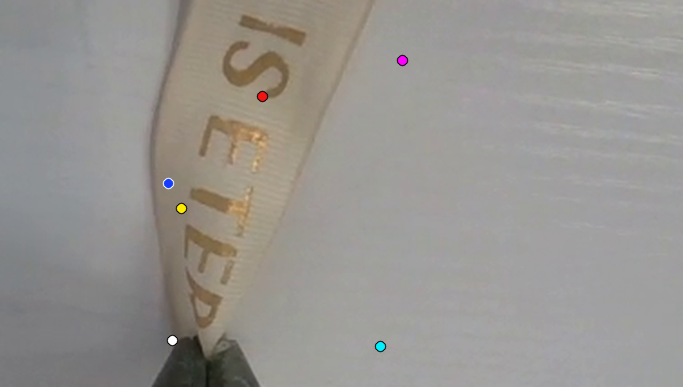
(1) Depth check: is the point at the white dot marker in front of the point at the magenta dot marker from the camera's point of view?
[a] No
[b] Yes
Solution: a
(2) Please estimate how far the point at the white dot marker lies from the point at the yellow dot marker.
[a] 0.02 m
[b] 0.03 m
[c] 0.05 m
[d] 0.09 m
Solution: b
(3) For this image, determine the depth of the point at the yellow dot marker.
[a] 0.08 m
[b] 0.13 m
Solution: b
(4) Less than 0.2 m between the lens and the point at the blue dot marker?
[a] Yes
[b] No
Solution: a
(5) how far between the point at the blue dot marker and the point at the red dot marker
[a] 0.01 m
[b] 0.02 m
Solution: b
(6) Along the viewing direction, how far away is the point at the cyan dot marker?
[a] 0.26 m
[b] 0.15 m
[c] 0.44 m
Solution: b
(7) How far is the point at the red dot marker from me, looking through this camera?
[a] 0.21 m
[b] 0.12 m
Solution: b
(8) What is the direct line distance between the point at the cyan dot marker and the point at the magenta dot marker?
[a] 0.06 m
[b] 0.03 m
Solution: a
